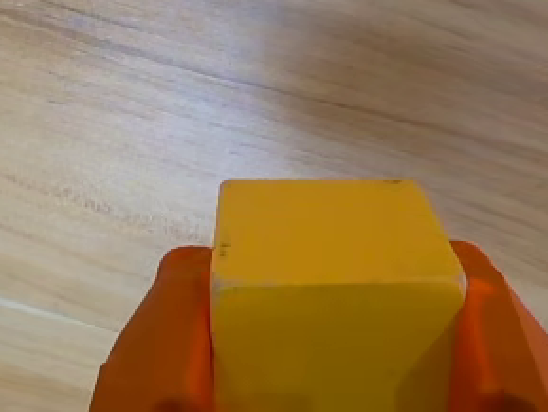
Prompt: the surface at x=302, y=238 or the surface at x=414, y=54 nearer to camera
Response: The surface at x=302, y=238.

Prompt: Let me know the depth of the yellow cube @ x=336, y=287.
Response: 116 millimeters.

Prompt: Work out how far the surface at x=308, y=202 is from the camera's viewpoint.
Response: 138 millimeters.

Prompt: What's the z-distance of the surface at x=179, y=238 from the camera?
Response: 245 millimeters.

Prompt: Give me the depth of the surface at x=91, y=154.
Response: 237 millimeters.

Prompt: So is the surface at x=524, y=173 further from the camera than 570 millimeters, would you say?
Response: No.

